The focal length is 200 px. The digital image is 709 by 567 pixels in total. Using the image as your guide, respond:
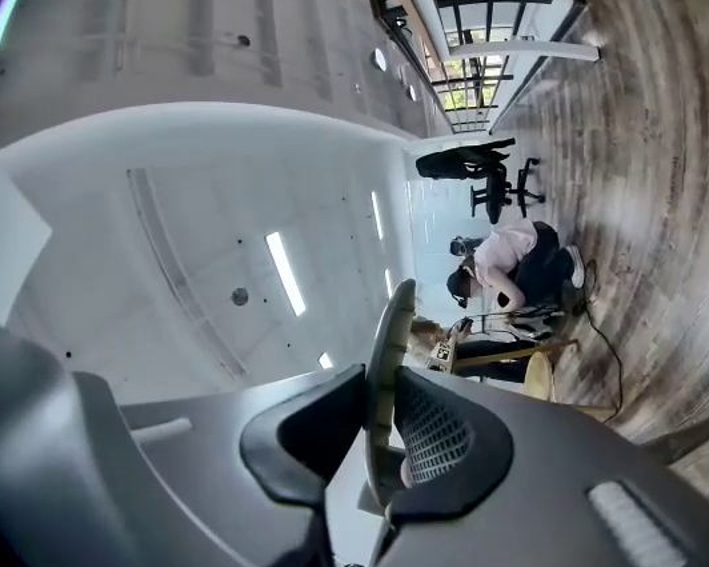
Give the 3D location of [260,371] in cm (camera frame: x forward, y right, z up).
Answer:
(618.1, -306.2, -283.8)

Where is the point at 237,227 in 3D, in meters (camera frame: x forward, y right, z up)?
(5.184, -3.232, 1.482)

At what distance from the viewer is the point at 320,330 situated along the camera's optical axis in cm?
850.3

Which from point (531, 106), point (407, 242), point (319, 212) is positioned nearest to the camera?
point (531, 106)

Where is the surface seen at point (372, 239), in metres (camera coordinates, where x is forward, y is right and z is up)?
(10.948, 0.963, 2.415)

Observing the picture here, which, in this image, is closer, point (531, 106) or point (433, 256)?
point (531, 106)

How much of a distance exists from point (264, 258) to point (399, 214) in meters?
6.969

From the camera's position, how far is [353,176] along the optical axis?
889.3 cm

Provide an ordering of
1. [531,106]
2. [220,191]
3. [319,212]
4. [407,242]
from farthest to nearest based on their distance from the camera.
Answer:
[407,242], [319,212], [220,191], [531,106]

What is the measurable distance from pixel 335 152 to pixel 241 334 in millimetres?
7604

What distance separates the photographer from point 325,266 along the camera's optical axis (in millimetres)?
8361

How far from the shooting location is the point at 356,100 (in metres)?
6.825

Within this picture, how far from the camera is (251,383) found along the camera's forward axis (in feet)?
18.560

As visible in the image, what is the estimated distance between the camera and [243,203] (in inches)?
203.36

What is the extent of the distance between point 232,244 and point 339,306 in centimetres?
540.0

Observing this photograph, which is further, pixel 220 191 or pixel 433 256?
pixel 433 256

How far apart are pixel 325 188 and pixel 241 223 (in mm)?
3732

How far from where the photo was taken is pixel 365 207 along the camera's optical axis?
1000.0cm

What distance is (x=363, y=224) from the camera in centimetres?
1009.0

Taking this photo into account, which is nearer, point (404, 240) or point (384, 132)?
point (384, 132)

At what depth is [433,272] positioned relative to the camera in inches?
417.54

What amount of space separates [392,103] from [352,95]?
3658 millimetres

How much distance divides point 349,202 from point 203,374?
8.383 m
